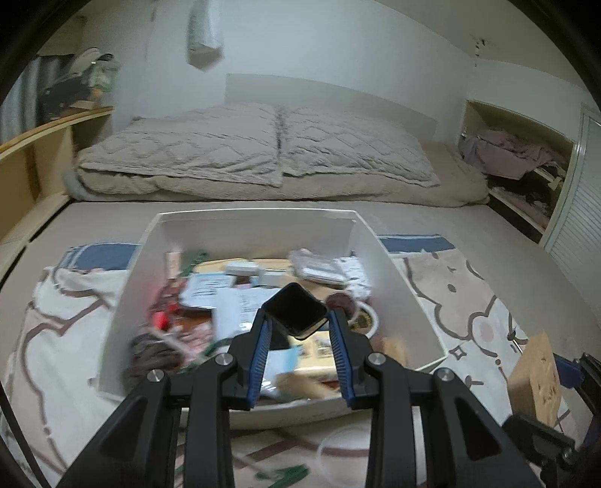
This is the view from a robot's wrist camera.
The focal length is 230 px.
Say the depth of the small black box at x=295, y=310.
11.3 cm
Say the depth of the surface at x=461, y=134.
105.6 cm
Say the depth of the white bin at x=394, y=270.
25.5 cm
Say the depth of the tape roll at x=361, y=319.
24.9 cm
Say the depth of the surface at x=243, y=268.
30.3 cm
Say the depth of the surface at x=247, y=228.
33.4 cm
